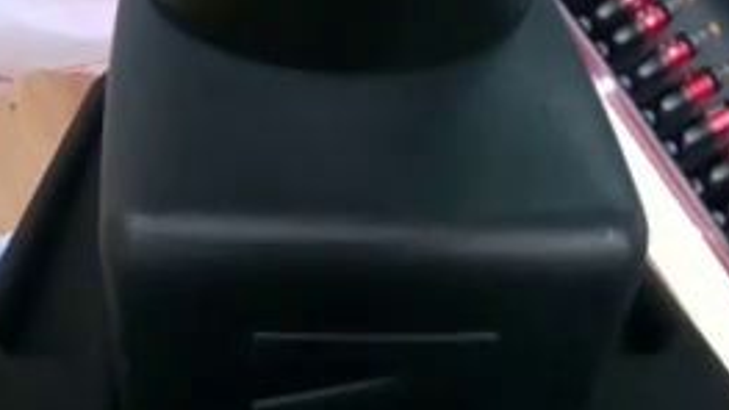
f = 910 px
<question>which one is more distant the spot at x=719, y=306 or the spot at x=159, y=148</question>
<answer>The spot at x=719, y=306</answer>
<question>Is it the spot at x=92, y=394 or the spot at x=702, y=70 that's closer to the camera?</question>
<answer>The spot at x=92, y=394</answer>
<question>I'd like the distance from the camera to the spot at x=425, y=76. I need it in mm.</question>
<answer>Roughly 70 mm</answer>
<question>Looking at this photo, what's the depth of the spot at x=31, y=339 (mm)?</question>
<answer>Roughly 79 mm</answer>
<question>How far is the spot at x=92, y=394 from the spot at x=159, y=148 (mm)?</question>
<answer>Roughly 25 mm</answer>
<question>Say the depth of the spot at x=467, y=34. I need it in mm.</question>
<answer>Roughly 71 mm</answer>
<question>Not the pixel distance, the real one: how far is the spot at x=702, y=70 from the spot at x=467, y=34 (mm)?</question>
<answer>Roughly 2113 mm</answer>
